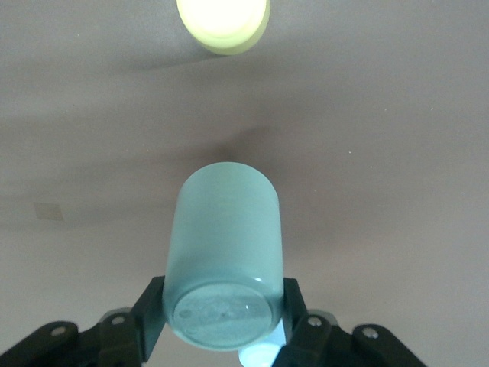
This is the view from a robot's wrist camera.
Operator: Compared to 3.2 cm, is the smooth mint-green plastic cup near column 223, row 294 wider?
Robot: Yes
